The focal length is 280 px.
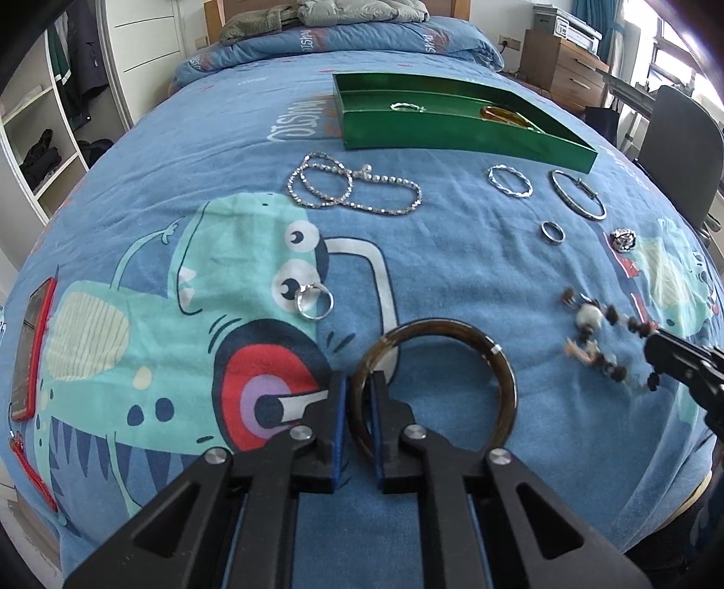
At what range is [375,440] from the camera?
80mm

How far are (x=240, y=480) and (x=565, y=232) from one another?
23.7 cm

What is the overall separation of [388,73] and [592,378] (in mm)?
432

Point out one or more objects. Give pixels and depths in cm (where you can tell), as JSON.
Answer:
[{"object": "brown bangle", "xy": [453, 358]}, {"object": "blue bedspread", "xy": [299, 119], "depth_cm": 25.6}]

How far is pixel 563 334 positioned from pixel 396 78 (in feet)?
1.311

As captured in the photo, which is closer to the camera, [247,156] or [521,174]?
[521,174]

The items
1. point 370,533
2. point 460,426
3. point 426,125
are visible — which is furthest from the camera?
point 426,125

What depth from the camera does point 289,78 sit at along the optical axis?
0.429 meters

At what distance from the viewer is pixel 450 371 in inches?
4.78

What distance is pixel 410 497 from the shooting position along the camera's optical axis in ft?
0.303

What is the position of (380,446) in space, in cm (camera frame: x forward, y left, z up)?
(7.4, -0.7, -4.1)

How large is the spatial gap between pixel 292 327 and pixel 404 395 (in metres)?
0.063

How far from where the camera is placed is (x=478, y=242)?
0.157m

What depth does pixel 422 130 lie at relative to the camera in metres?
0.197

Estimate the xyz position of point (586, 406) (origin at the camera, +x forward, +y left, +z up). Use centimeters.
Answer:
(10.3, -12.1, -5.4)

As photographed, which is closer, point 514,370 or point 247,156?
point 514,370

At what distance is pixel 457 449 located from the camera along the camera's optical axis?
0.069 m

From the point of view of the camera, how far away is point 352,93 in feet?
1.039
